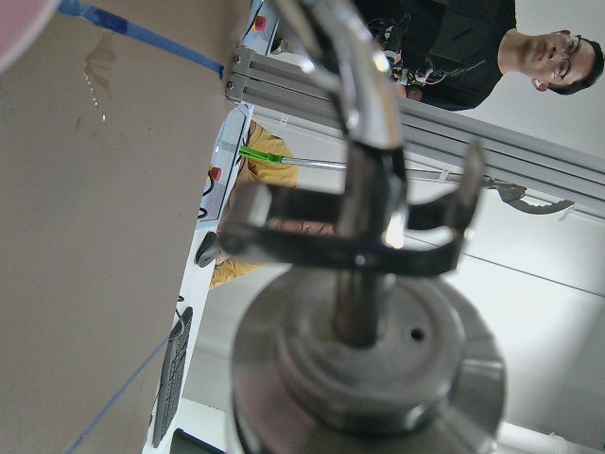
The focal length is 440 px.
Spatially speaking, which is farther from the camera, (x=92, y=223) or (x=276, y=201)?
(x=92, y=223)

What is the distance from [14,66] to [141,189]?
0.202m

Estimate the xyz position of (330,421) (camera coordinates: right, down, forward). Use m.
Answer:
(0.008, 0.060, 0.133)

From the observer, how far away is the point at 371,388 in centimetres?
13.5

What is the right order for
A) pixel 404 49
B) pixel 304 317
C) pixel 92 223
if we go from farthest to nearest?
pixel 404 49 → pixel 92 223 → pixel 304 317

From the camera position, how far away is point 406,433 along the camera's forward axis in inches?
5.18

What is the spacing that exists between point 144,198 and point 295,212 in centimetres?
30.9

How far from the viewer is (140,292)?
19.51 inches

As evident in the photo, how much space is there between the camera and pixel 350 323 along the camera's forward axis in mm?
143

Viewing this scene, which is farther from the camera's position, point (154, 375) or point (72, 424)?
point (154, 375)

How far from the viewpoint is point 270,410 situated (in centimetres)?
13.8

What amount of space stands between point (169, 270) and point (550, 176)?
513mm

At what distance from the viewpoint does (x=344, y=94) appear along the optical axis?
0.128 metres

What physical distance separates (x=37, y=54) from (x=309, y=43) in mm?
179

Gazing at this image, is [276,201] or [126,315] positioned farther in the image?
[126,315]

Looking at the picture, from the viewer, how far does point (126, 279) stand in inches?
17.44

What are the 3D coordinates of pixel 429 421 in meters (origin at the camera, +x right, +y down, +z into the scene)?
(0.039, 0.060, 0.134)

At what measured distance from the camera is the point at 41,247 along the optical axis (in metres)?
0.285

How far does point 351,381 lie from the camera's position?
0.137 meters

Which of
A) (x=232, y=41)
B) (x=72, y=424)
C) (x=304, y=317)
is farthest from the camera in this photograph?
(x=232, y=41)

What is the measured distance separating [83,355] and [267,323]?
0.317 m

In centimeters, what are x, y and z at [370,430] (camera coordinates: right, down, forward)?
(2.0, 6.1, 13.1)

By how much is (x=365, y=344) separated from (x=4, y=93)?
21.1 cm
